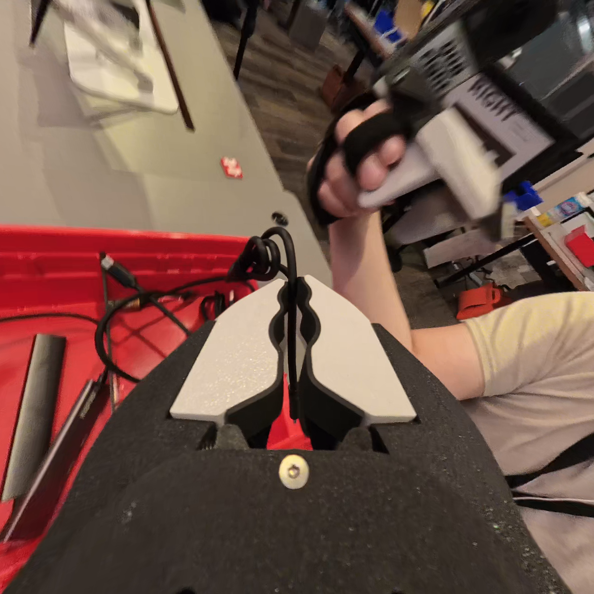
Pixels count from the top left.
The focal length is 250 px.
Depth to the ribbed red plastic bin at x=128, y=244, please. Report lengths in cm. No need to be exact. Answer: Approximately 22 cm.
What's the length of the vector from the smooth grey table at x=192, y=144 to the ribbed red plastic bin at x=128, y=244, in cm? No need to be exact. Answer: My estimate is 38 cm.
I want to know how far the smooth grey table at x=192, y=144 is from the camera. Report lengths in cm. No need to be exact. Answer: That's 49 cm.
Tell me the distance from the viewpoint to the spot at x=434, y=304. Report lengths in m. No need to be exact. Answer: The camera is 1.88 m from the spot at x=434, y=304.
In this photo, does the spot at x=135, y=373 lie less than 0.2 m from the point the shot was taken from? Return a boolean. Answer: False
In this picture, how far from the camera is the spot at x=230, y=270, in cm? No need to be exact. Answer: I'd estimate 17 cm.
